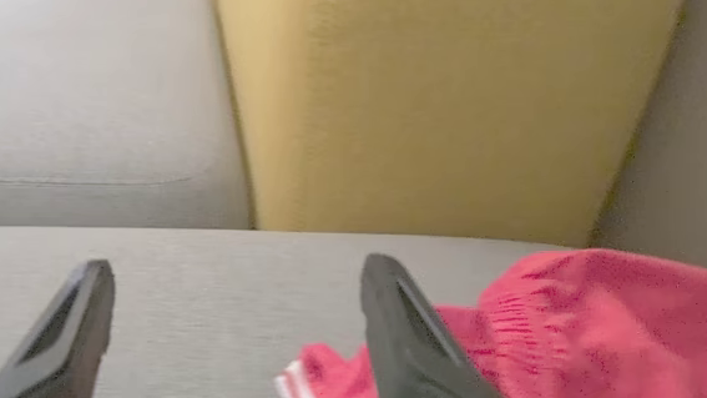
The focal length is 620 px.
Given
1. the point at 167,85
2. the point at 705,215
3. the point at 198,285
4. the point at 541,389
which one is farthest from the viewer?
the point at 167,85

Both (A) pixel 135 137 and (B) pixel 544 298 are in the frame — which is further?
(A) pixel 135 137

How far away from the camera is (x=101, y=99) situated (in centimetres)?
62.9

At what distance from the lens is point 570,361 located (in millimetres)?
217

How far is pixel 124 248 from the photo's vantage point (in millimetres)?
380

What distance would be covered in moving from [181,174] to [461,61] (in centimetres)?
26.6

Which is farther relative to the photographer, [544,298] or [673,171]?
[673,171]

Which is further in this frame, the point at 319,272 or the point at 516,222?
the point at 516,222

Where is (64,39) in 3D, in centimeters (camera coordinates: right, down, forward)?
(-38.6, -21.7, 77.9)

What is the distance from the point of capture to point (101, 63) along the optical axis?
0.715m

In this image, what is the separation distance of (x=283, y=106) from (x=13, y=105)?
28.7cm

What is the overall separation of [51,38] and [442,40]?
21.81 inches

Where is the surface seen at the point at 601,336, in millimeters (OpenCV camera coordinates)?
(84, 48, 231)

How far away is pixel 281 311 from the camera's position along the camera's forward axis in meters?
0.339

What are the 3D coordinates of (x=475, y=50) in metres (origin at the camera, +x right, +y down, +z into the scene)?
(0.088, -0.111, 0.492)

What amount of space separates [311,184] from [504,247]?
163mm

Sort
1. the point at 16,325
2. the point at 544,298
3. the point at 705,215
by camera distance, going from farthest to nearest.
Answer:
the point at 705,215 → the point at 16,325 → the point at 544,298

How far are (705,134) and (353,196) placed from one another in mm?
275

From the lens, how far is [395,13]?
46.8 cm

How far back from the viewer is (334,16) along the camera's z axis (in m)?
0.473

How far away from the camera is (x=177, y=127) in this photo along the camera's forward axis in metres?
0.626

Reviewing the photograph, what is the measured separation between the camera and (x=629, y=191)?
604mm

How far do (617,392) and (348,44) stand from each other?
326 millimetres
